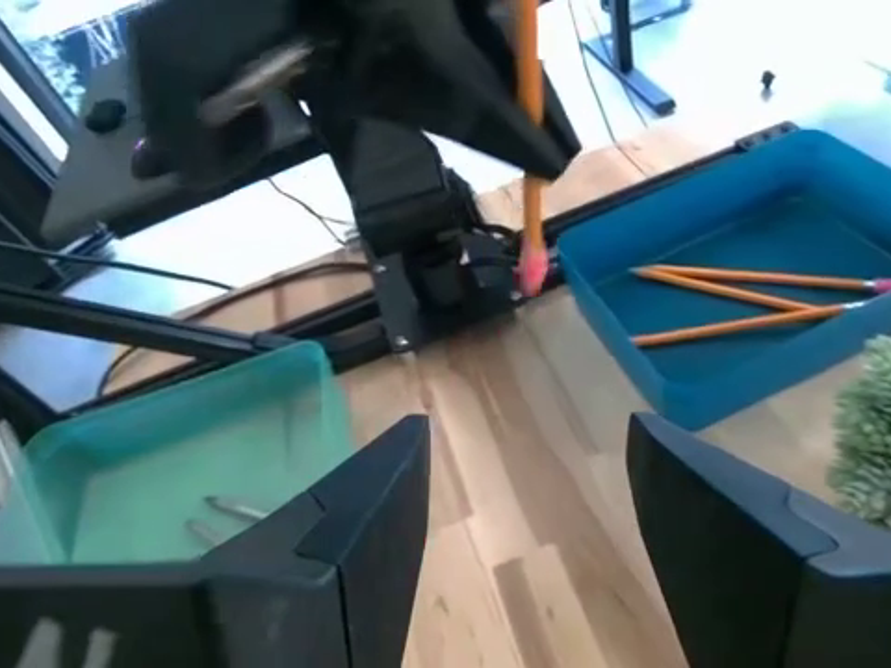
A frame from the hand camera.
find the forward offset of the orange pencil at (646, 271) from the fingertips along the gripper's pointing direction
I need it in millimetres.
419 mm

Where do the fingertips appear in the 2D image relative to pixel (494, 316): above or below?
below

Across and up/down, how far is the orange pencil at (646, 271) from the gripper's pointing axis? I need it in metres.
0.134 m to the right, 0.077 m down

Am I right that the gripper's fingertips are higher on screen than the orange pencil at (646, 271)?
no

